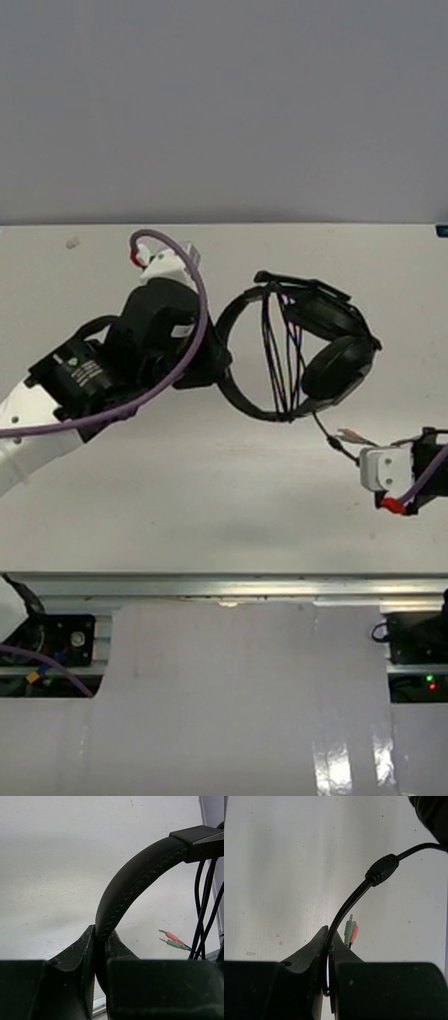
Compute the depth of the headband at x=136, y=875 in camera coordinates. (in inches) Spell it out. -> Four inches.
Tell me by how much pixel x=140, y=901 is farther from the camera than pixel x=99, y=912. (in inches) Spell it out. -> Fifteen inches.
Pixel x=25, y=952 — depth, in inches? Spell it out. -> Fourteen inches.
Is pixel x=67, y=881 less than 31 inches out from the lens? Reply YES or NO. -> YES.
I want to know how far pixel x=172, y=941 is from the camera. (in inches) Spell it out. -> Twenty-one inches.
the depth at pixel x=26, y=813, in inches? Spell it out. -> Fourteen inches.
What's the z-distance of pixel x=57, y=862 from the camera, in inches? Spell it out. -> Fifteen inches.
